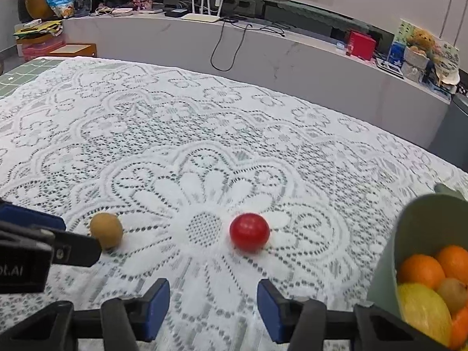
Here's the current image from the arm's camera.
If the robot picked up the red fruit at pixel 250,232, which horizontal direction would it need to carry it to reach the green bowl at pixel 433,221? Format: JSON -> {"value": "right"}
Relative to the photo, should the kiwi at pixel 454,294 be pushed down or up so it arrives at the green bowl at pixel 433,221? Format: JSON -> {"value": "up"}
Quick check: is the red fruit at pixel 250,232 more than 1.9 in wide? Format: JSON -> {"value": false}
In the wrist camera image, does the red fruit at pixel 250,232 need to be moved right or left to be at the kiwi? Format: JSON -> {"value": "right"}
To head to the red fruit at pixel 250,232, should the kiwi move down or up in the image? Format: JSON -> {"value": "up"}
